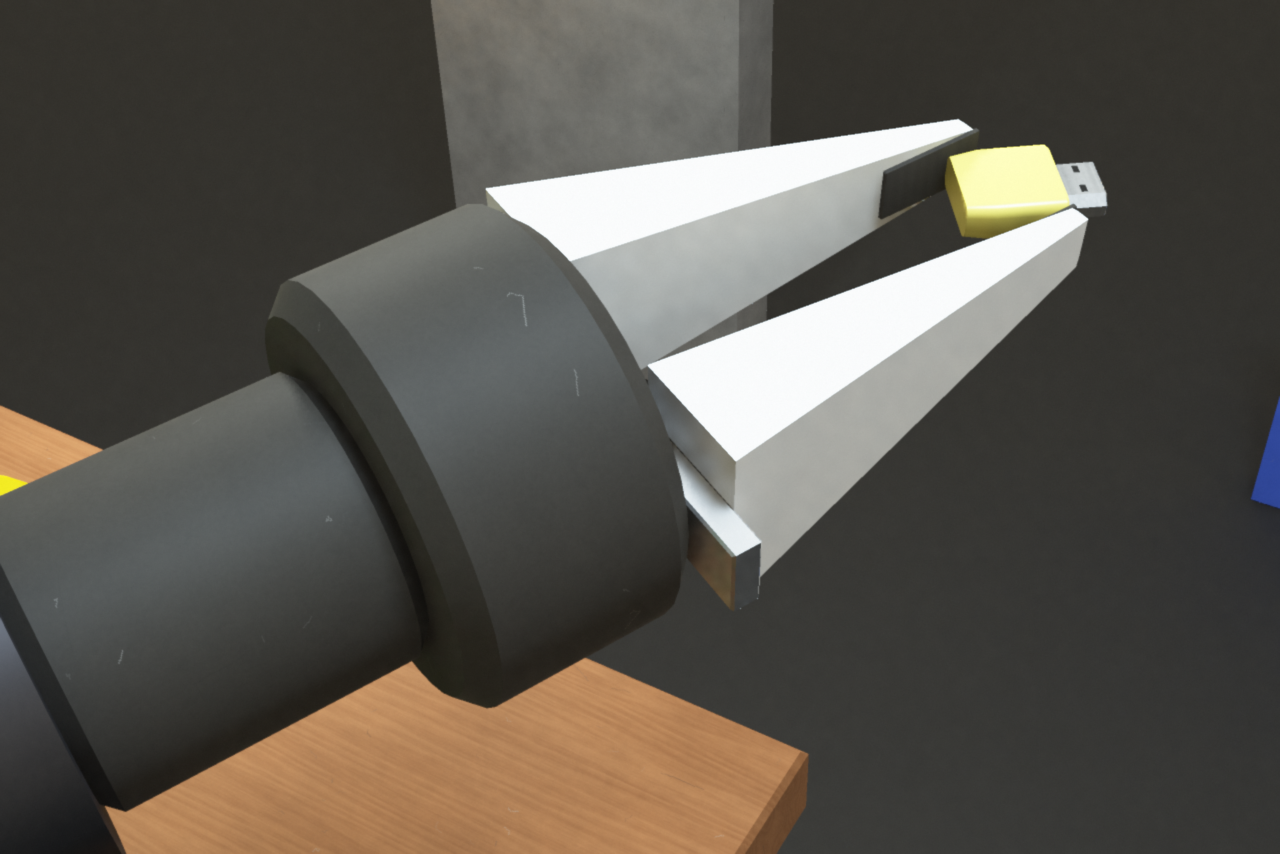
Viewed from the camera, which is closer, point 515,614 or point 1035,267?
point 515,614

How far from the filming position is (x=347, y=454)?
0.26 meters

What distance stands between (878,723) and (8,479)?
2.992ft

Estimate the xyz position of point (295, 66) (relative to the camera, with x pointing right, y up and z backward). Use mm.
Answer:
(-477, 499, -2262)

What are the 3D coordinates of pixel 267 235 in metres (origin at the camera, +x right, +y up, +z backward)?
(-0.441, 0.227, -1.935)

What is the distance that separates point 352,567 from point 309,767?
0.27 meters

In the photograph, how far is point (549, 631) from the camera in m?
0.27

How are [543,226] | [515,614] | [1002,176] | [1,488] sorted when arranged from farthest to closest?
[1,488] → [1002,176] → [543,226] → [515,614]

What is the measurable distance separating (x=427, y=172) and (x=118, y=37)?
2.059 feet

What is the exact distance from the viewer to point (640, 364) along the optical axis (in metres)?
0.33

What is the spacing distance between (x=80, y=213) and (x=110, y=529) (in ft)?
6.10

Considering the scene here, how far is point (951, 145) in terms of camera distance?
339 millimetres

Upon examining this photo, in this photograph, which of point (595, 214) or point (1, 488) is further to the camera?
point (1, 488)

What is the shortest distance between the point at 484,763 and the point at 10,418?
26.5 centimetres

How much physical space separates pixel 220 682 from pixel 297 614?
15mm

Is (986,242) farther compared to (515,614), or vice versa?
(986,242)

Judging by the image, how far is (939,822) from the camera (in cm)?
126.4

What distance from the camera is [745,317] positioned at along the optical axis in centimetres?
159.5

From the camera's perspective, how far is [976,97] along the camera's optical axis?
2133 millimetres

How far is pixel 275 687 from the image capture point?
25.7 cm

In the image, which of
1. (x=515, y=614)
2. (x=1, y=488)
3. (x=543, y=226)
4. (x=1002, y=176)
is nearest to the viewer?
(x=515, y=614)

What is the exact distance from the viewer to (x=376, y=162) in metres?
2.06

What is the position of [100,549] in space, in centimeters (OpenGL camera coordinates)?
(-8.1, -1.8, -24.6)
